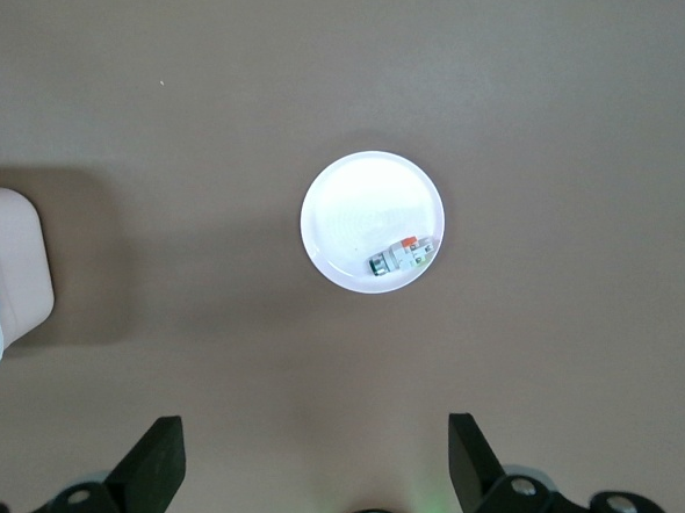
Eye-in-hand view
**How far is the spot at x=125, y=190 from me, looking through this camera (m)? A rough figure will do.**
About 0.60 m.

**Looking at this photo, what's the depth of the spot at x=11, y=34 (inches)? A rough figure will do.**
Close to 22 in.

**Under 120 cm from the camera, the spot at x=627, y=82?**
Yes.

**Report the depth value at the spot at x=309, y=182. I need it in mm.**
Looks like 588 mm.

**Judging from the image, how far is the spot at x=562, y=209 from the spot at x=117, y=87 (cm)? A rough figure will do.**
Around 59 cm, point to point.

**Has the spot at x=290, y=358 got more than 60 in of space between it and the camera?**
No.

